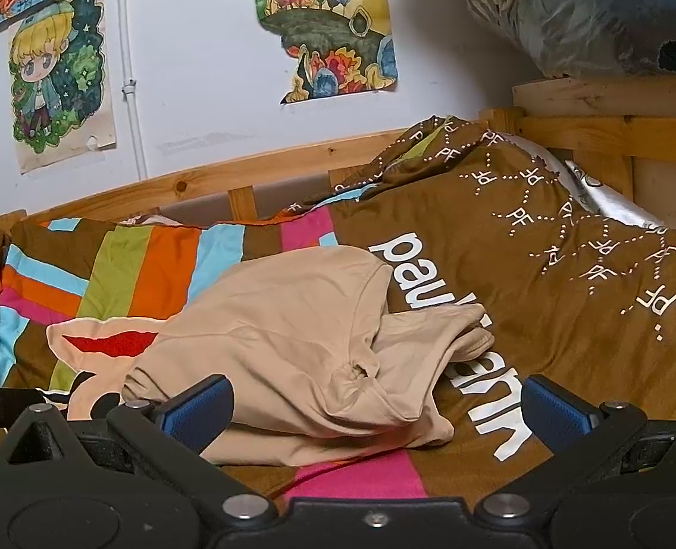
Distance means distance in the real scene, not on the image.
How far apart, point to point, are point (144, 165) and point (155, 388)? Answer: 65.1cm
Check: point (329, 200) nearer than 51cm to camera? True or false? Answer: false
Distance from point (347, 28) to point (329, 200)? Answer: 35.7cm
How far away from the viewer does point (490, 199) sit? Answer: 58.6cm
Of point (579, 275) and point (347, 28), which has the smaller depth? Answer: point (579, 275)
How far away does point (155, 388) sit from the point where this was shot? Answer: 30.8cm
